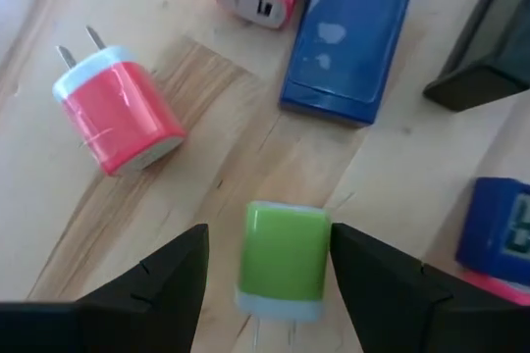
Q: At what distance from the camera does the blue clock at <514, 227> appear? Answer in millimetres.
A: Roughly 108 mm
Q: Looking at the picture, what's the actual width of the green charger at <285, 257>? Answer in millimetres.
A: Roughly 26 mm
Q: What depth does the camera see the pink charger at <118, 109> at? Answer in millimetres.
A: Roughly 97 mm
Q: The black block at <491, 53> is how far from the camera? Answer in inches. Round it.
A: Roughly 4 in
